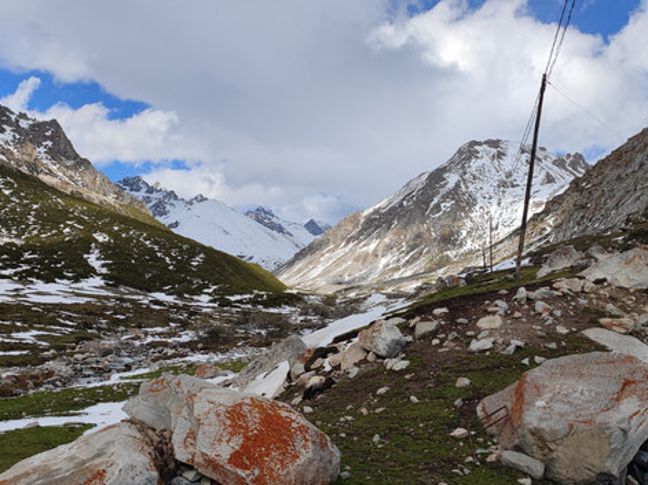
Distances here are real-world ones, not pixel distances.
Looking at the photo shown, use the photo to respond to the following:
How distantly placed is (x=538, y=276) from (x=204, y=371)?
33.8m

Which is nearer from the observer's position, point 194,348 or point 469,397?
point 469,397

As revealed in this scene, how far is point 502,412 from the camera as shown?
528 inches

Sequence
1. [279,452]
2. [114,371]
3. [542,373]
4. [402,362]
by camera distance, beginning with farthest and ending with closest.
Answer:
[114,371] > [402,362] > [542,373] > [279,452]

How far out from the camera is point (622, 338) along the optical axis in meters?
18.4

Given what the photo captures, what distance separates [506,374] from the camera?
55.7ft

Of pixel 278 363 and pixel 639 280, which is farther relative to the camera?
pixel 278 363

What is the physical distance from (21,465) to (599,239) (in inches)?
2872

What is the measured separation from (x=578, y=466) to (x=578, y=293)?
50.6ft

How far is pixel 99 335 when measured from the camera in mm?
78786

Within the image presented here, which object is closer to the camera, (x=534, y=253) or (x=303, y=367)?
(x=303, y=367)

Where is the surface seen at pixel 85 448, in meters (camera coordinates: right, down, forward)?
(-5.48, 4.78, 9.72)

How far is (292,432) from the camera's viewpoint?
412 inches

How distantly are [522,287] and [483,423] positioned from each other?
1223 centimetres

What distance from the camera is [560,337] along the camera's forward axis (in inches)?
763

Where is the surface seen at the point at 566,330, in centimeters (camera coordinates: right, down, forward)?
(1218, 443, 1995)

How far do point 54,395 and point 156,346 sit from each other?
39692 millimetres

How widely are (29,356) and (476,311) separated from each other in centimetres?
5939

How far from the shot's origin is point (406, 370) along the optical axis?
20008 mm

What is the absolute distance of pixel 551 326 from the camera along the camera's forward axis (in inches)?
807

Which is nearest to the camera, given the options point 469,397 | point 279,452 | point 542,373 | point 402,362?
point 279,452

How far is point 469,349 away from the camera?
20.2 m

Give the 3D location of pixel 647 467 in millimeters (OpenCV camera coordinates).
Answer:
(8950, 6241, 10885)
